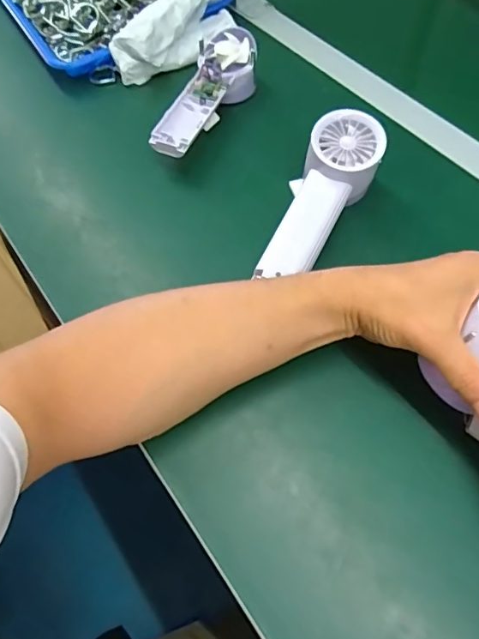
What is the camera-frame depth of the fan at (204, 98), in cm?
52.5
